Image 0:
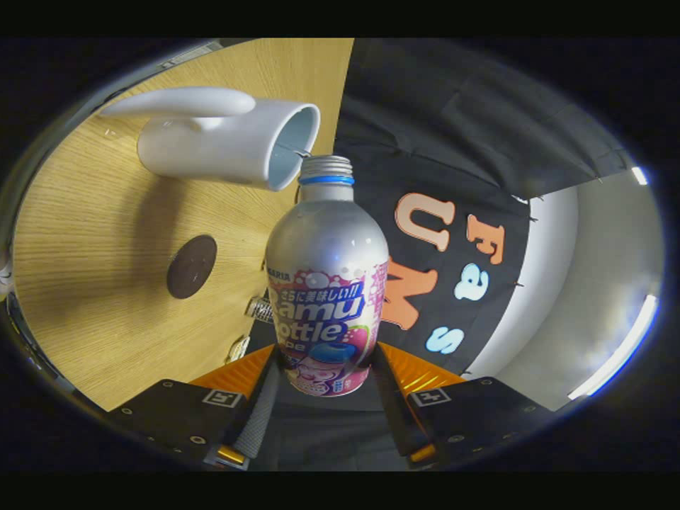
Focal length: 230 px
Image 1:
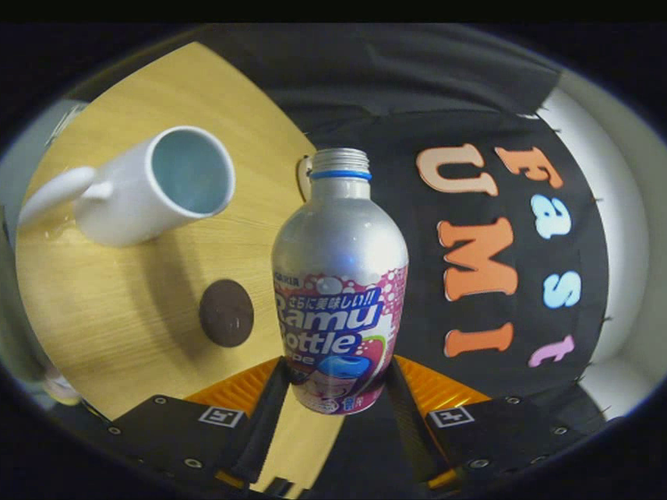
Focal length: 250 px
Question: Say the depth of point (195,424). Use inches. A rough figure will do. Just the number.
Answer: 2

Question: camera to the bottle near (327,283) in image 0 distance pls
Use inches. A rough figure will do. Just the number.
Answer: 4

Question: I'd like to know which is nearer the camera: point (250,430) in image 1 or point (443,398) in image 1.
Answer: point (250,430) in image 1

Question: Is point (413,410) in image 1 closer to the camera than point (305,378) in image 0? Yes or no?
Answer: Yes.

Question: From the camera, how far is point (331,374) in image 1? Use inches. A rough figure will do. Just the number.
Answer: 4

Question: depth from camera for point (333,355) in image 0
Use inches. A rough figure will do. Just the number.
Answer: 4

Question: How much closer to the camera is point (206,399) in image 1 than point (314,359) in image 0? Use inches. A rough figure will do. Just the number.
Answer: 1

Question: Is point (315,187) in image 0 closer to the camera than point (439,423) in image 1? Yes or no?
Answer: No.

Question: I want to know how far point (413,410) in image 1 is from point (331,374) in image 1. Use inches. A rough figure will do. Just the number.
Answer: 2

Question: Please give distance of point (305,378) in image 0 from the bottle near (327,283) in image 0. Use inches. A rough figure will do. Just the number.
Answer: 3

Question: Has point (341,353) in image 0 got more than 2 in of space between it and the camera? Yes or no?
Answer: Yes.

